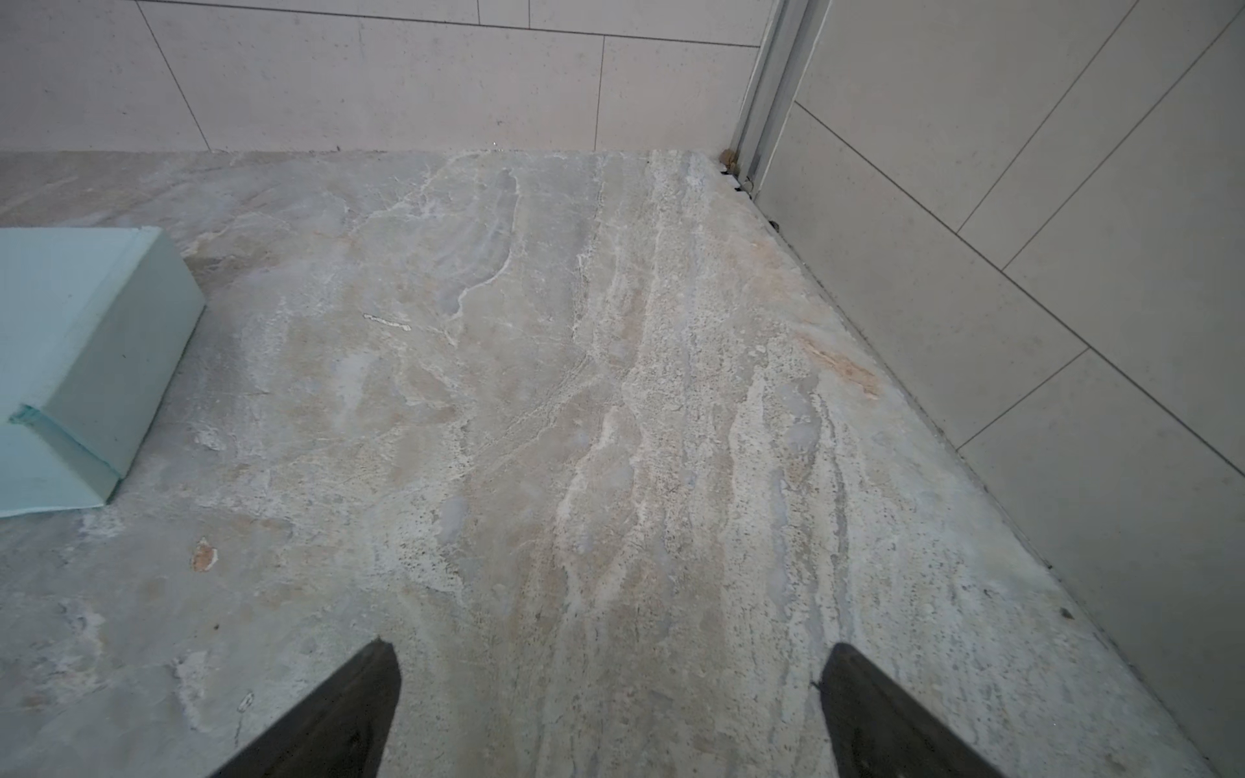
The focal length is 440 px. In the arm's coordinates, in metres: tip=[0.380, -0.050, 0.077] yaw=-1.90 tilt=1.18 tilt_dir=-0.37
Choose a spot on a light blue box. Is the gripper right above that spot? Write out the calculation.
Light blue box: at (101, 298)
Spot straight below the gripper: (575, 722)
Offset right in the picture ≈ -0.189 m
Offset up in the picture ≈ 0.121 m
Picture right, in the arm's axes = (cos(yaw), sin(yaw)) = (cos(-1.90), sin(-1.90)) = (-0.323, -0.946)
Picture up, in the arm's axes = (-sin(yaw), cos(yaw)) = (0.946, -0.323)
Move = offset right × picture right + offset up × picture up = -0.189 × (-0.323, -0.946) + 0.121 × (0.946, -0.323) = (0.176, 0.140) m
New position = tip + move = (0.380, -0.050) + (0.176, 0.140) = (0.556, 0.090) m
Distance to move = √(0.176² + 0.140²) = 0.225 m
Lined up (within 0.02 m)? 0.225 ≥ 0.02, so no
